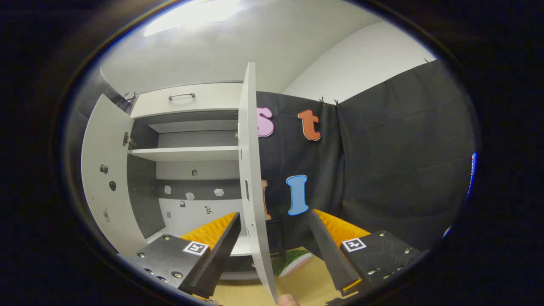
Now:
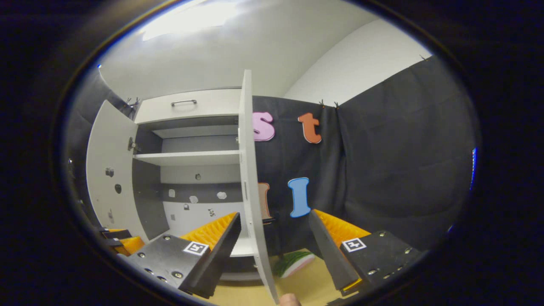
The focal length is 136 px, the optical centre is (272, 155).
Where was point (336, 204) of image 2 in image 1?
[334, 203]
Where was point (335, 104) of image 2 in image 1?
[335, 102]
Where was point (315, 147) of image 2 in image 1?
[314, 144]
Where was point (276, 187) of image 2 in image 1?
[274, 184]
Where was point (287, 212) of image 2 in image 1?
[285, 210]
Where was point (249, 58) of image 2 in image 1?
[249, 54]
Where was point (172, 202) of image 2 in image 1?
[168, 199]
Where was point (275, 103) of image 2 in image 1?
[275, 98]
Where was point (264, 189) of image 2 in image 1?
[263, 187]
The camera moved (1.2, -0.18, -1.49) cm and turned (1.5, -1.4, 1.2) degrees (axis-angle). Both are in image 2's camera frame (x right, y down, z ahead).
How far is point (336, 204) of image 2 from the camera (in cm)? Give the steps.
Match in image 1: (334, 203)
Lens distortion: too large to triangulate
Depth: about 87.9 cm
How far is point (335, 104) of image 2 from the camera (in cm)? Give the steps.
Match in image 1: (335, 102)
Lens distortion: too large to triangulate
Depth: about 110.7 cm
